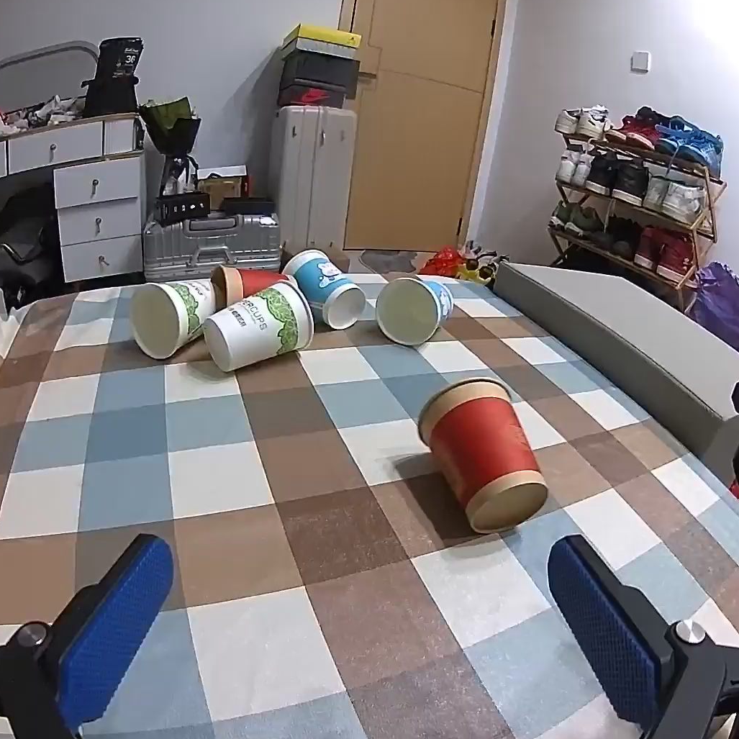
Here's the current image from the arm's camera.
**To move the red paper cup at (469, 424) onto the spot where the shoe rack at (701, 232) is, which way and how far in camera left/right, up/down and forward/back? Roughly is fine.**
right: 1.04 metres, then up: 0.60 metres, then forward: 0.77 metres

**Which direction, right or left, would a robot push the plaid cloth at (357, 667) to get it to the red paper cup?**
right

**Quick check: is the red paper cup too wide for fingers that open to 0.027 metres?**
yes

**When the plaid cloth at (357, 667) is moved to the red paper cup, is the motion up or down in the image?**
up

**Which is it for the shoe rack at (701, 232) to reach the plaid cloth at (357, 667): farther from the camera, or closer to it?**
closer

